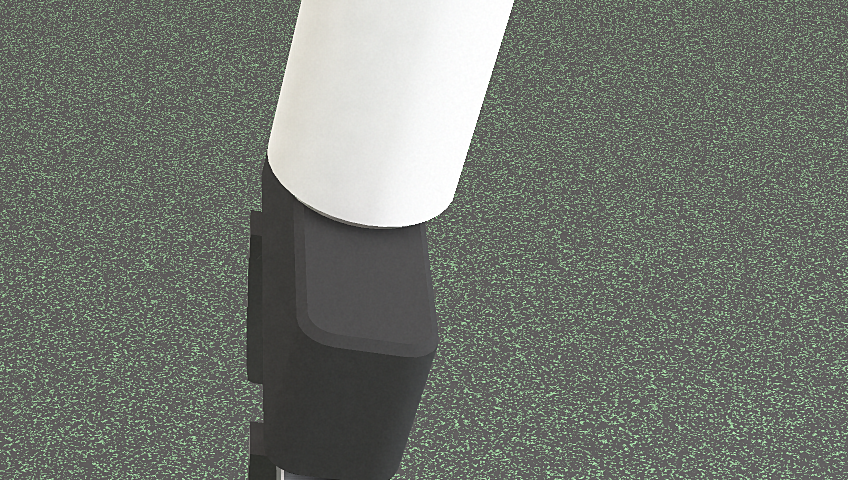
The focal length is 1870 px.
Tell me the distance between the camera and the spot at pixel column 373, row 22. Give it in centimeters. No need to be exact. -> approx. 37 cm
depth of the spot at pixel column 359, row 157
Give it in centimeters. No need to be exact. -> approx. 39 cm
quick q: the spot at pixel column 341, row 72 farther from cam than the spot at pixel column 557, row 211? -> no
